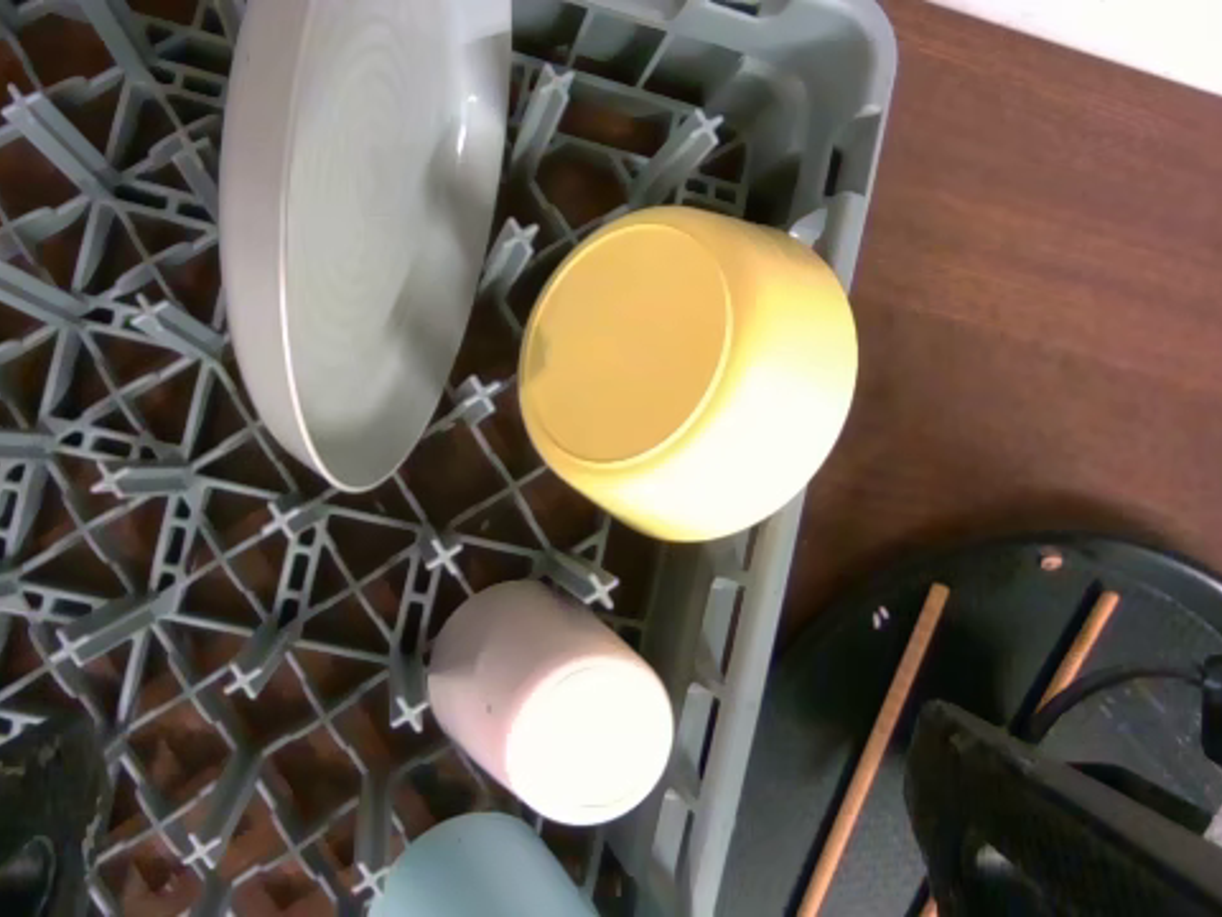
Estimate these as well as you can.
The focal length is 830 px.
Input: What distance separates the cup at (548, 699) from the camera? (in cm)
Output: That's 25.5 cm.
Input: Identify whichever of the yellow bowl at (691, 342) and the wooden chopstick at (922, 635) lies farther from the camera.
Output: I'd go with the wooden chopstick.
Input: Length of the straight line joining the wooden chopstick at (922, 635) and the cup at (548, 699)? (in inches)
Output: It comes to 8.7 in.
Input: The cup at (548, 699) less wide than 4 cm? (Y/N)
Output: N
